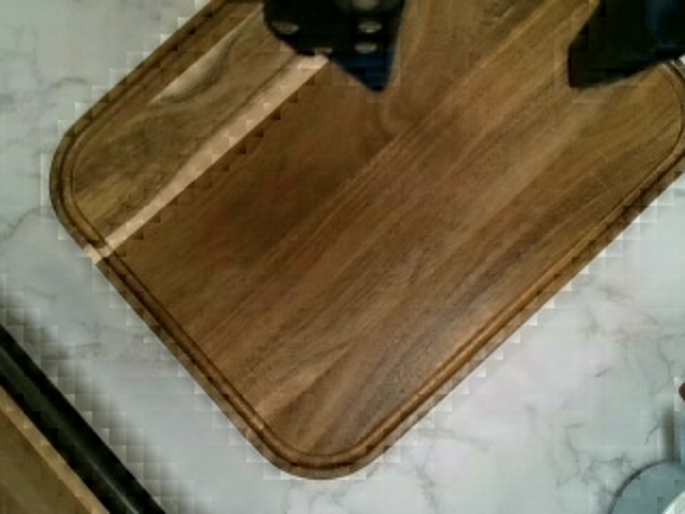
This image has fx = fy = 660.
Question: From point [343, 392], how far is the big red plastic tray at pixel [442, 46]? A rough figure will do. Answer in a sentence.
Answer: No big red plastic tray in view, so I can't say.

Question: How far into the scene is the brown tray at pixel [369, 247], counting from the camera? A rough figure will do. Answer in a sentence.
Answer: The photo places the brown tray at pixel [369, 247] at a depth of 45 cm.

